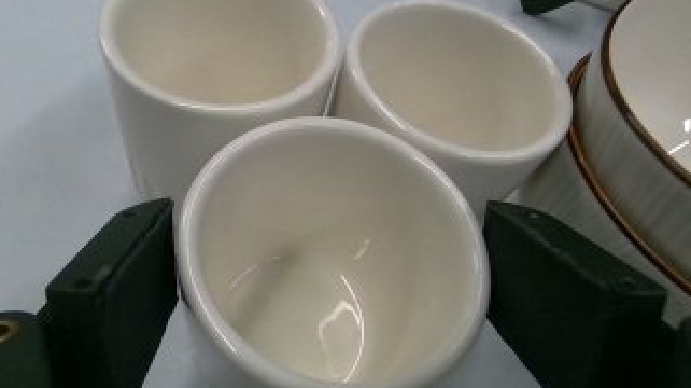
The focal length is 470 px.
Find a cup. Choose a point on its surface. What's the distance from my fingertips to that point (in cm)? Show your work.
Where the fingertips would meet: at (326, 236), depth ≈ 11.4 cm
Cup: at (220, 37), depth ≈ 15.3 cm
Forward = object depth − fingertip depth = 15.3 − 11.4 = 3.9 cm
Right of the fingertips ≈ -3.1 cm
Down from the fingertips ≈ -6.2 cm
Distance = √(forward² + right² + down²) = √(3.9² + (-3.1)² + (-6.2)²) = 8.0 cm
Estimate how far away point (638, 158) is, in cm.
10.5
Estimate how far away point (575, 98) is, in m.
0.131
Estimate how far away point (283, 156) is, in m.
0.111
